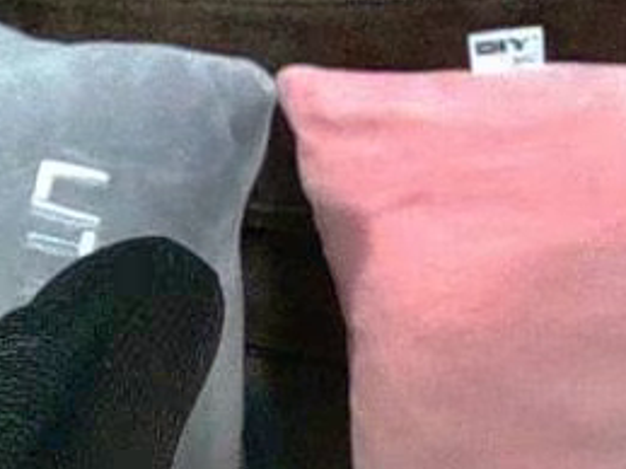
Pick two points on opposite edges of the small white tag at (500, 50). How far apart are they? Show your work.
Physical span ≈ 2.9 cm
Edge pixels: (471, 54), (545, 45)
Apparent span = √((545 − 471)² + (54 − 45)²) = 75 px
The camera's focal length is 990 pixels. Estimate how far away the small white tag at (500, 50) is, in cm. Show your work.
Distance = focal length × physical span ÷ apparent span = 990 × 2.9 ÷ 75 = 38.3 cm
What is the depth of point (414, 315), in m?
0.37
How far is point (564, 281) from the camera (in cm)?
34.6
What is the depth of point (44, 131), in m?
0.31
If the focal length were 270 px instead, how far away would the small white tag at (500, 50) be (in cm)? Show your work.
Distance = focal length × physical span ÷ apparent span = 270 × 2.9 ÷ 75 = 10.4 cm
